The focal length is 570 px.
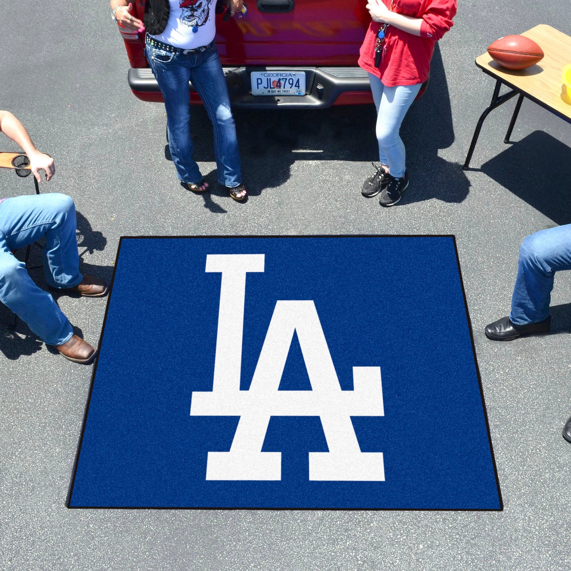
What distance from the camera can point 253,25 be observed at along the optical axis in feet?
11.5

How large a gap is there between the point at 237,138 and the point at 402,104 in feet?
4.08

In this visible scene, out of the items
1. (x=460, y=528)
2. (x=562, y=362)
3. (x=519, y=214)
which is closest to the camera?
(x=460, y=528)

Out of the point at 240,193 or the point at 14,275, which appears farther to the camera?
the point at 240,193

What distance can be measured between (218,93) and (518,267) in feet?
6.76

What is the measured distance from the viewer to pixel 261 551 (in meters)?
2.71

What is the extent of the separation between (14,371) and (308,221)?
2.01 metres

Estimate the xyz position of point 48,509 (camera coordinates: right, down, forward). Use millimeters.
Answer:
(-1172, 1106, 2836)

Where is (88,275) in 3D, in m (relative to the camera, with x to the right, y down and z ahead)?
(-1.22, -0.06, 3.57)

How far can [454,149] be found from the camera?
4.18 meters

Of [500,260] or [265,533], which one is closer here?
[265,533]

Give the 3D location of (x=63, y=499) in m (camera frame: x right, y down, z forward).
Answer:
(-1.11, 1.07, 2.86)

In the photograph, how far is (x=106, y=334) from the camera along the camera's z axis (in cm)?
338

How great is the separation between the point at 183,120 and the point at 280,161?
859 millimetres

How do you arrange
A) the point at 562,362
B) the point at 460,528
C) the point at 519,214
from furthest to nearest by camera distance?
the point at 519,214, the point at 562,362, the point at 460,528

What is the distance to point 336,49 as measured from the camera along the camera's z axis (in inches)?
143

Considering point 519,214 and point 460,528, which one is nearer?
point 460,528

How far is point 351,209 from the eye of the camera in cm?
388

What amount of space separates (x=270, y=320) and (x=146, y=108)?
2.22m

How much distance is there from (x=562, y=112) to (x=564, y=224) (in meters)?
0.85

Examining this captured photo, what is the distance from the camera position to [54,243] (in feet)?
10.6

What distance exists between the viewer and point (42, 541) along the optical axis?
276 centimetres

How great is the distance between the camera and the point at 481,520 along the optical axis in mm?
2762
